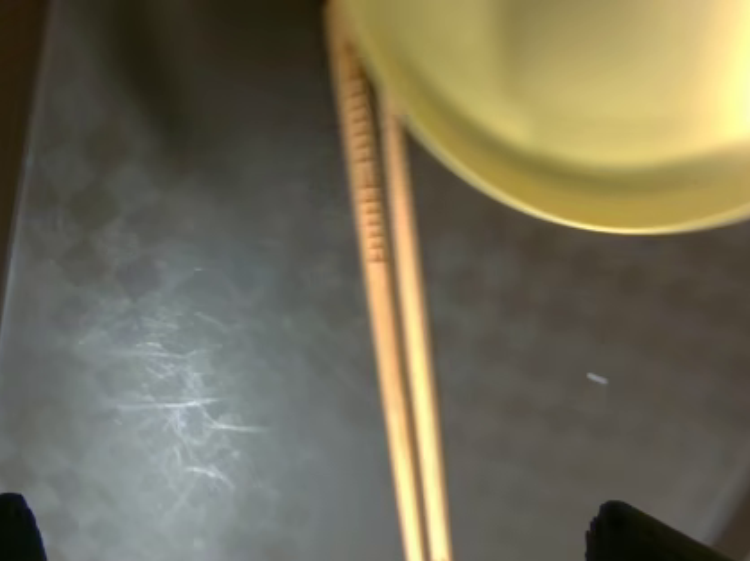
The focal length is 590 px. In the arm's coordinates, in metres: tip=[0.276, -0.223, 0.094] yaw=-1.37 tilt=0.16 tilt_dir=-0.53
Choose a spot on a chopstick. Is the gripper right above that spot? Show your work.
Chopstick: at (422, 518)
Where the gripper would land: (277, 324)
Offset right in the picture ≈ 0.053 m
Offset up in the picture ≈ -0.078 m
Picture right, in the arm's axes = (cos(yaw), sin(yaw)) = (cos(-1.37), sin(-1.37)) = (0.199, -0.980)
Picture up, in the arm's axes = (-sin(yaw), cos(yaw)) = (0.980, 0.199)
Move = offset right · picture right + offset up · picture up = 0.053 · (0.199, -0.980) + (-0.078) · (0.980, 0.199) = (-0.066, -0.067) m
Target = tip + move = (0.276, -0.223) + (-0.066, -0.067) = (0.210, -0.290) m
Length of the move = √((-0.066)² + (-0.067)²) = 0.094 m
Lined up (within 0.02 m)? 0.094 ≥ 0.02, so no
